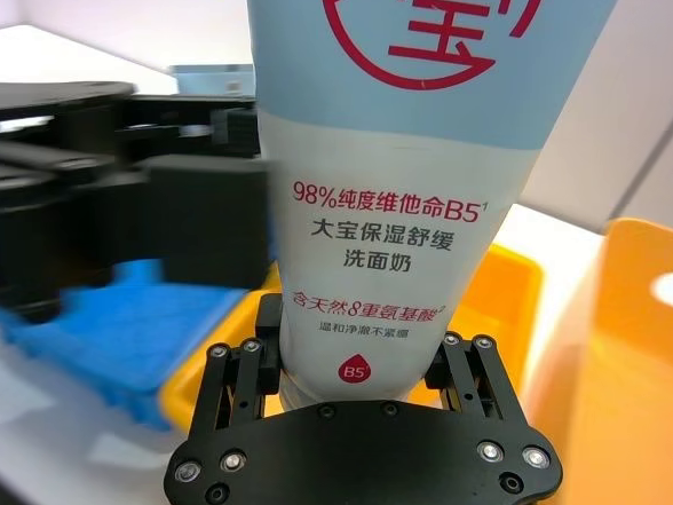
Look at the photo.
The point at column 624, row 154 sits 42 cm from the camera.
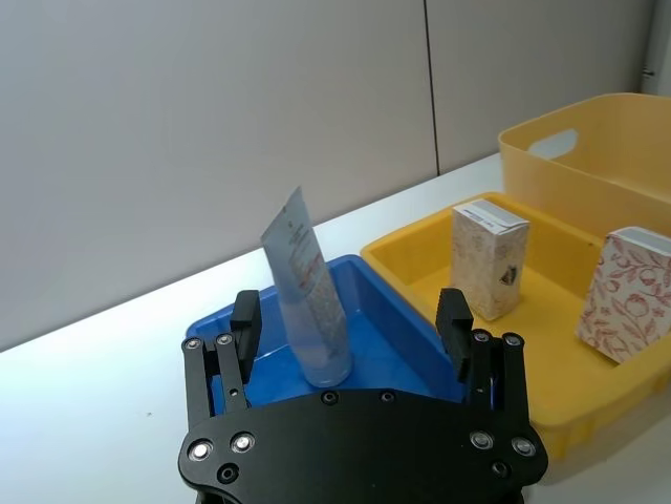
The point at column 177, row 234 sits 49 cm from the camera.
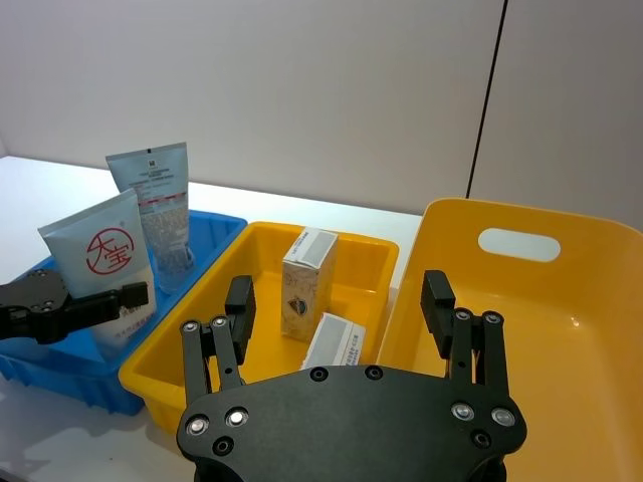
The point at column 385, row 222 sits 58 cm from the camera.
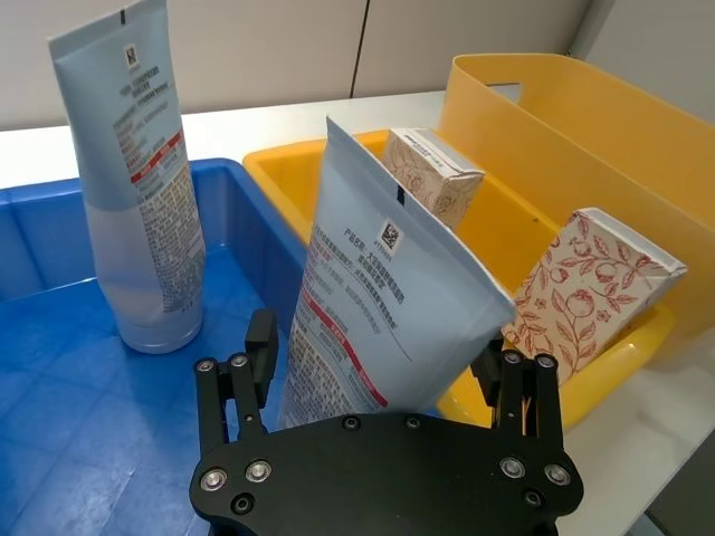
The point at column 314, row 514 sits 9 cm from the camera.
